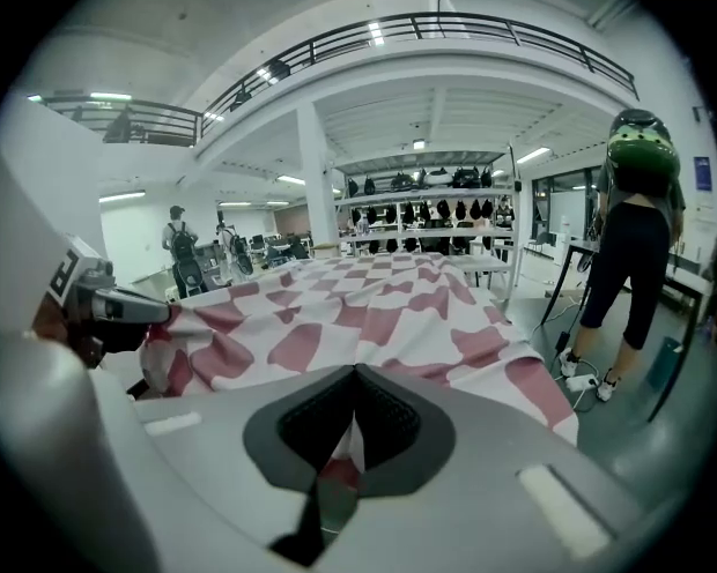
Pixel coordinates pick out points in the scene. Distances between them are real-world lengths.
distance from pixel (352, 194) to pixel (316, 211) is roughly 0.8 meters
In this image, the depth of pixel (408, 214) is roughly 2.2 meters.
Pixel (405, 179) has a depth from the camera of 1.7 meters.
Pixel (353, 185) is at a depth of 2.2 meters.
